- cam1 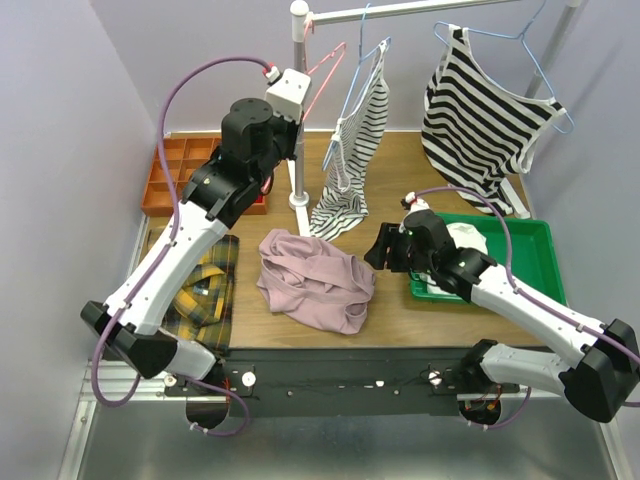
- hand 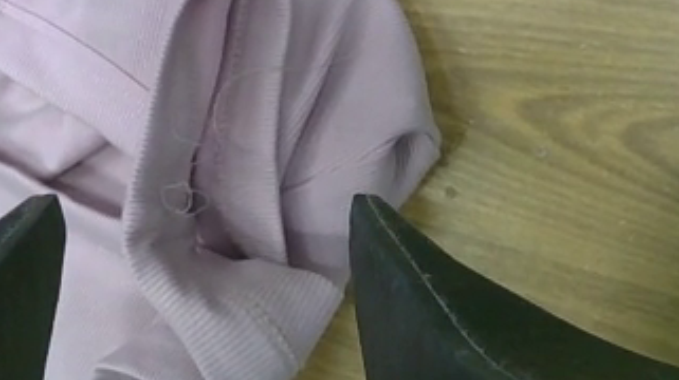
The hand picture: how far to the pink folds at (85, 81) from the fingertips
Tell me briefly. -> approx 14.4 centimetres
